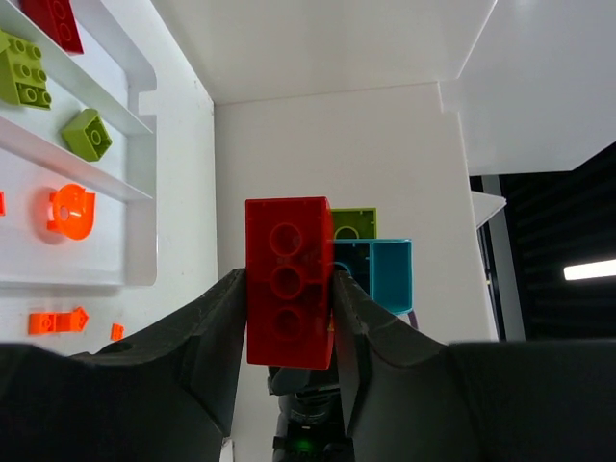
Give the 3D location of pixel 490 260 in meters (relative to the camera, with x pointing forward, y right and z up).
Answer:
(3.922, 1.890, -0.250)

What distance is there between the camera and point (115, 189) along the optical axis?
38.2 cm

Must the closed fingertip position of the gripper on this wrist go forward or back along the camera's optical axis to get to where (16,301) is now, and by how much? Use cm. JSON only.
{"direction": "forward", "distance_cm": 12.3}

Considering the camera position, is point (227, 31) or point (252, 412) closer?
point (227, 31)

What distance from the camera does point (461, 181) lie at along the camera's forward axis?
2.652 ft

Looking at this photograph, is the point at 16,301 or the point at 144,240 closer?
the point at 16,301

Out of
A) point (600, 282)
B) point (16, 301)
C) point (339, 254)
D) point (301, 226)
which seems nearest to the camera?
point (301, 226)

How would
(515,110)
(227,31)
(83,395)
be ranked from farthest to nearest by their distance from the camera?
(515,110), (227,31), (83,395)

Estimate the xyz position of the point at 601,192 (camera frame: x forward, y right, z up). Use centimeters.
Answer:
(290.8, 227.5, 34.0)

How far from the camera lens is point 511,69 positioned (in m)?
0.838

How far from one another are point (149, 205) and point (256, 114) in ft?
1.632

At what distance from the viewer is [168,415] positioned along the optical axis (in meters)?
0.063

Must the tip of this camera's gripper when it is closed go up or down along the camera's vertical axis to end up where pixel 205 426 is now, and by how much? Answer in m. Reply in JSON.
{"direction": "down", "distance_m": 0.026}

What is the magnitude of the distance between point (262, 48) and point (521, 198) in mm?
3923

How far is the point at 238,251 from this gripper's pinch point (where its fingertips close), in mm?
671

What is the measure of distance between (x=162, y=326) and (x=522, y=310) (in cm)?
435.2

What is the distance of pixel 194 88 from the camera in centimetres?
70.3

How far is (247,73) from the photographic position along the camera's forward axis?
0.750 m

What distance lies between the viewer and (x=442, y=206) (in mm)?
800

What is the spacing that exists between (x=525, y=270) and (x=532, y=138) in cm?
314.0

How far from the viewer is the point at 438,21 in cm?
65.2

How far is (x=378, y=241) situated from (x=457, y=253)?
2.227 feet

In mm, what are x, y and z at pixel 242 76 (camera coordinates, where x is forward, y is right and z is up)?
(760, -138, 324)

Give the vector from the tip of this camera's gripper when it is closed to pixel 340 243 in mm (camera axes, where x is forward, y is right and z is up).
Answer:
(14, 19, 13)

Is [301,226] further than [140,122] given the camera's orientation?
No

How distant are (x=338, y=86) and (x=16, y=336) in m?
0.741

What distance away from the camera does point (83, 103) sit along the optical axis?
14.16 inches
